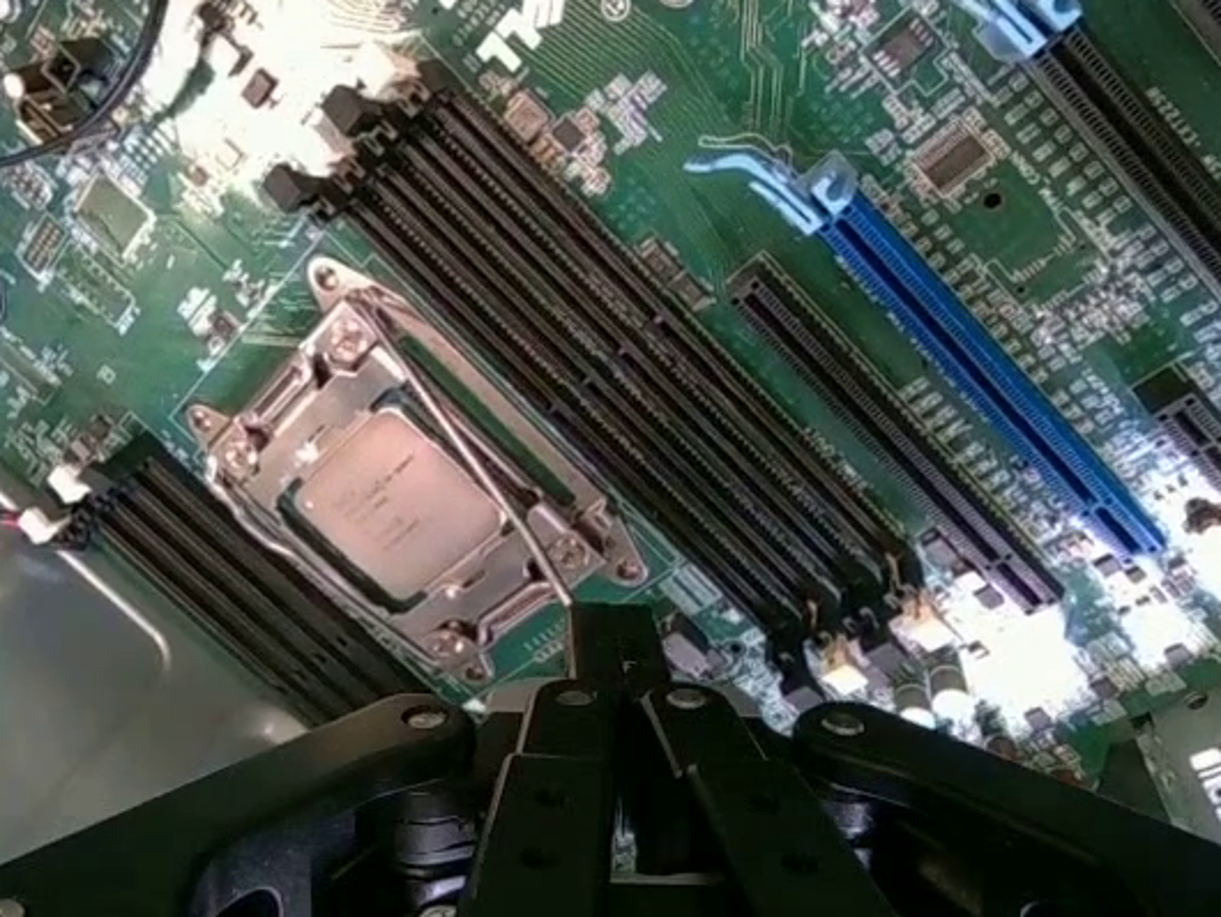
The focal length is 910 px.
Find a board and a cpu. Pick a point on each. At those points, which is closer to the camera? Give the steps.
Board: pixel (217, 31), depth ≈ 18.2 cm
Cpu: pixel (406, 508), depth ≈ 21.2 cm
Compare the depths: 18.2 < 21.2
Closer to the camera: board
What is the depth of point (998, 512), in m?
0.183
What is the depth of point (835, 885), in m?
0.072
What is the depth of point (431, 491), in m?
0.208
